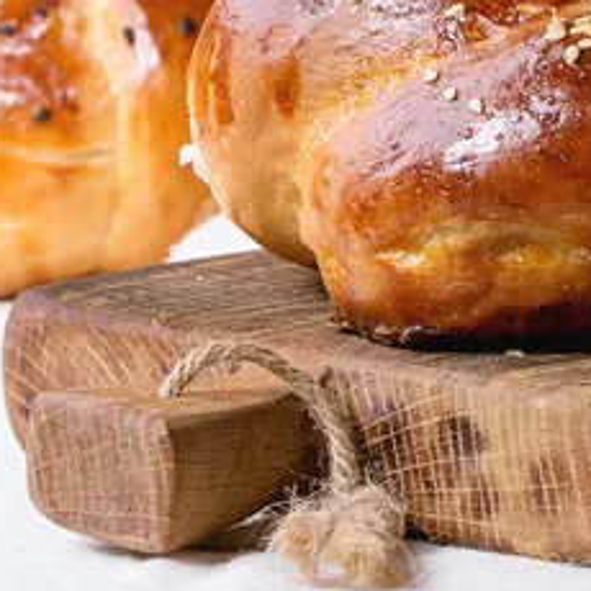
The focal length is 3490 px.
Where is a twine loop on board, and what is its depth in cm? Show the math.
Pixel: (332, 510)
Edge pixels: (224, 340), (386, 589)
Size in the image = sqrt((386 - 224)^2 + (589 - 340)^2) = 297 px
Physical size: about 4.5 cm
Distance = focal length * physical size / size in the image = 3490 * 4.5 / 297 = 52.9 cm
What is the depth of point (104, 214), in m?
0.752
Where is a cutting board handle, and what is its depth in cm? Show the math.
Pixel: (165, 461)
Edge pixels: (26, 474), (319, 448)
Size in the image = sqrt((319 - 26)^2 + (474 - 448)^2) = 294 px
Physical size: about 4.5 cm
Distance = focal length * physical size / size in the image = 3490 * 4.5 / 294 = 53.4 cm
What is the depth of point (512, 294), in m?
0.554
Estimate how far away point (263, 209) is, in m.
0.599
